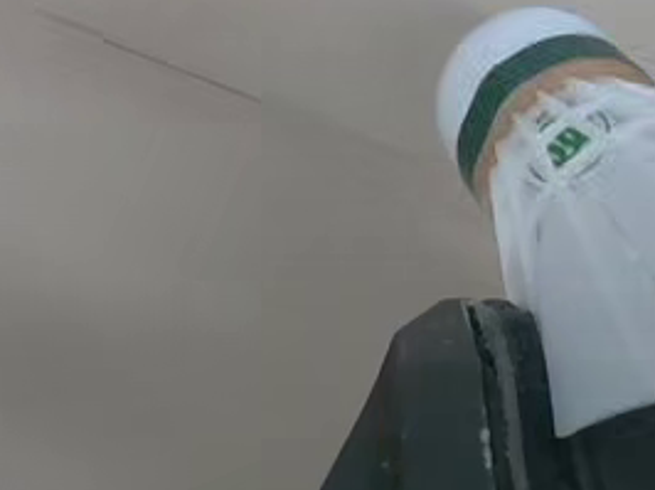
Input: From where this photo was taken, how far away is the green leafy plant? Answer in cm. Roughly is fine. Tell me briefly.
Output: The camera can't see the green leafy plant from here.
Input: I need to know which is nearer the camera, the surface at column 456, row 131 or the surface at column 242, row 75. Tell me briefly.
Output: The surface at column 456, row 131 is nearer.
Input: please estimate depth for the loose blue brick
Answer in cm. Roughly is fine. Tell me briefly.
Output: I don't see any loose blue brick in this image.
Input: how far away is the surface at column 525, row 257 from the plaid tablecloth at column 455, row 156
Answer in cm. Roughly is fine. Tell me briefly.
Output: I don't see a plaid tablecloth.
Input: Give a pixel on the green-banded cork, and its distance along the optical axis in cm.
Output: column 528, row 75, 10 cm
